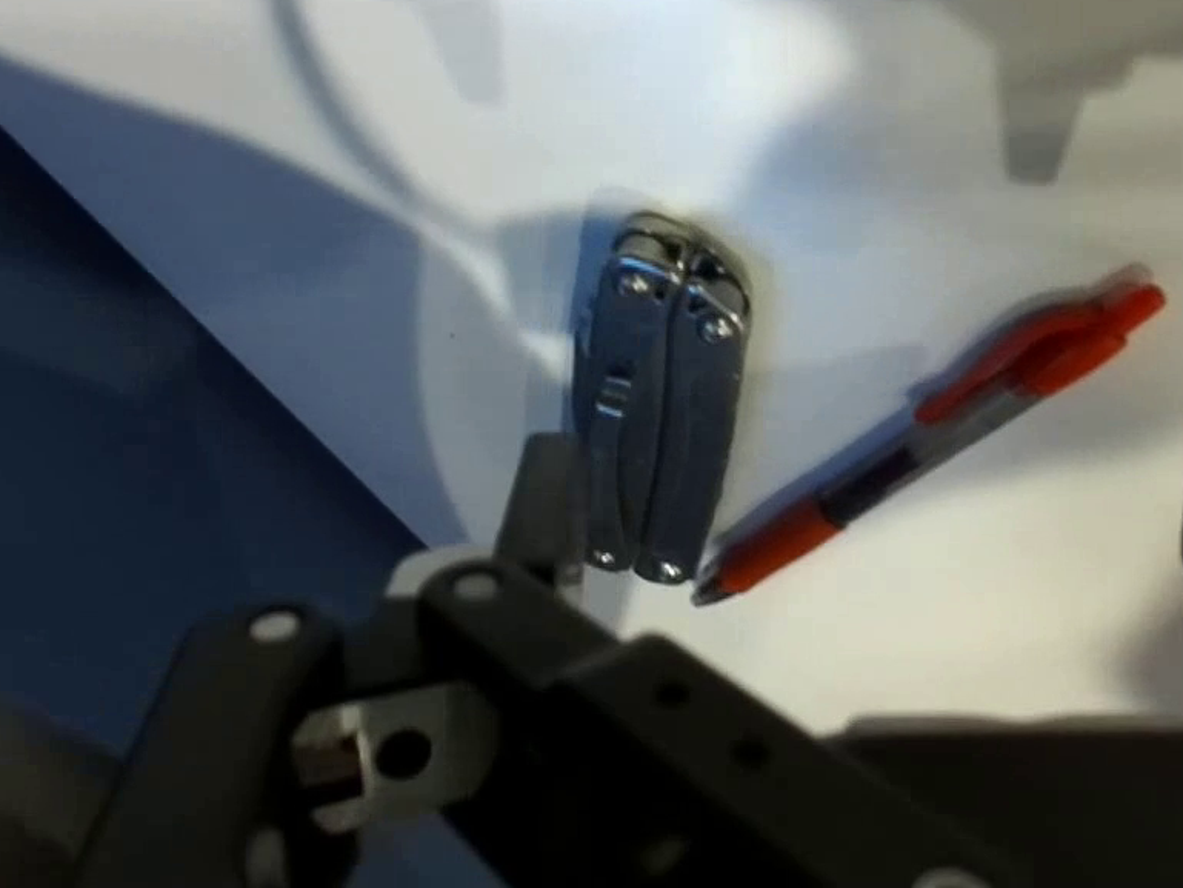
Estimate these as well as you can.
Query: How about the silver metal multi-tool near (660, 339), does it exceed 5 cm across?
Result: nope
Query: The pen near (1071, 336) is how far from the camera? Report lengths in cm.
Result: Around 21.3 cm.
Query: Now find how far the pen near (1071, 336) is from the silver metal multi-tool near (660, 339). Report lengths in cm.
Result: Roughly 7.8 cm in a straight line.
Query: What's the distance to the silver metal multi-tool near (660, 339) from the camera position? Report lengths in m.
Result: I'd estimate 0.217 m.
